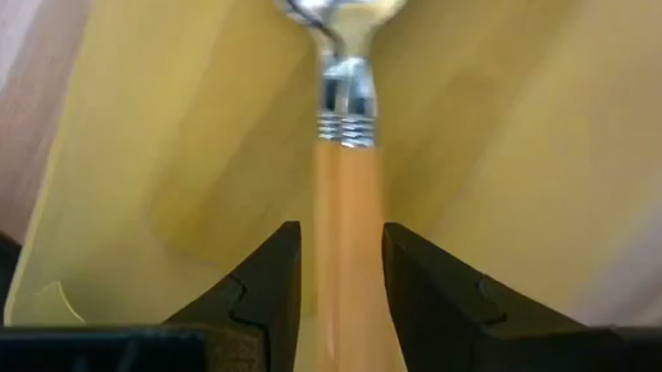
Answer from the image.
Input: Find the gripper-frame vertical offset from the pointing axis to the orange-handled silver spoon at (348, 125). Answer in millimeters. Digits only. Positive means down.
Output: -24
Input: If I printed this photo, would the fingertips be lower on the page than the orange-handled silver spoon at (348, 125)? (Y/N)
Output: Y
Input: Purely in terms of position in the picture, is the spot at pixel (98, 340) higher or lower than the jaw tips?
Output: lower
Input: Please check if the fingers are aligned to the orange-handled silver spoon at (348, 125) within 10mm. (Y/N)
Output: N
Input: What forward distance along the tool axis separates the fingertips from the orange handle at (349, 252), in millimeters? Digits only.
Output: 13
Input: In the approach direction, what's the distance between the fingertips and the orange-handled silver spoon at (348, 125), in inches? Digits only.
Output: 1.0
